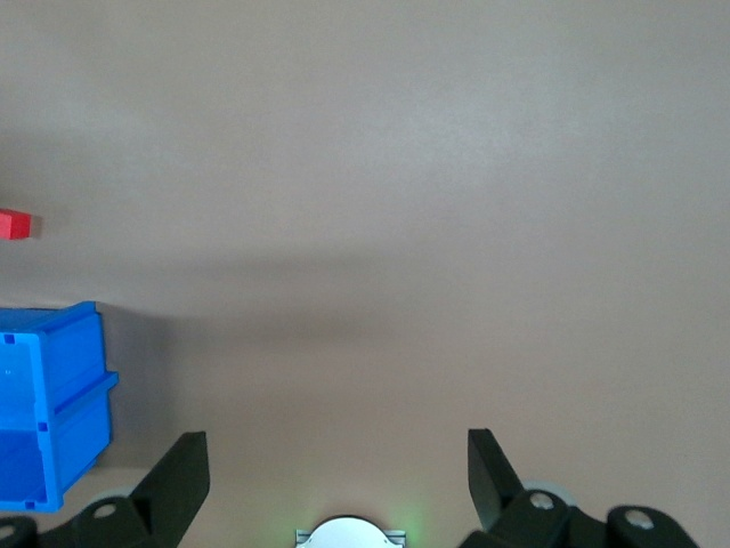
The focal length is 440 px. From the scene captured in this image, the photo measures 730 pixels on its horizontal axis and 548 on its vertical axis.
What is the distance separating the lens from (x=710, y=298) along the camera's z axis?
63.5 cm

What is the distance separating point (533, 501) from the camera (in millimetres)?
104

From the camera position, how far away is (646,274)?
2.076 feet

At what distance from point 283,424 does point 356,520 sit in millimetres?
201

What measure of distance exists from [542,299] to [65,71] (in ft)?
2.477

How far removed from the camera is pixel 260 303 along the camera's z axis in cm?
67.0

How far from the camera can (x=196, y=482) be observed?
14.0cm

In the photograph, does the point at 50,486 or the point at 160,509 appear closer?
the point at 160,509

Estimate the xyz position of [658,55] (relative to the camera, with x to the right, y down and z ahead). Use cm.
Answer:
(38.1, -28.9, 57.3)

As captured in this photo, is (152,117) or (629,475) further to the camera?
(629,475)

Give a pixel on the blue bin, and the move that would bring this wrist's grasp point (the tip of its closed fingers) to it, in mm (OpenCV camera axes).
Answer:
(51, 411), offset (-394, 114, 396)

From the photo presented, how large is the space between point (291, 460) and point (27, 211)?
0.561 metres

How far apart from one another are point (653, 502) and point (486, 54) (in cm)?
73.9

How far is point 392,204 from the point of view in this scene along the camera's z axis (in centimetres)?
63.0

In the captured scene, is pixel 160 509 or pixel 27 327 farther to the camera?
pixel 27 327

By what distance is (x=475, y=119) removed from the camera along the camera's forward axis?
1.971 feet

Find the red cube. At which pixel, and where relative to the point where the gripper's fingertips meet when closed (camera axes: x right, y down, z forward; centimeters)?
[14,224], offset (-49.5, -13.3, 46.1)

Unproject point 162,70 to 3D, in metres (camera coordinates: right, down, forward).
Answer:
(-0.285, -0.285, 0.608)

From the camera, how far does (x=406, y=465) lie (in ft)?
2.345
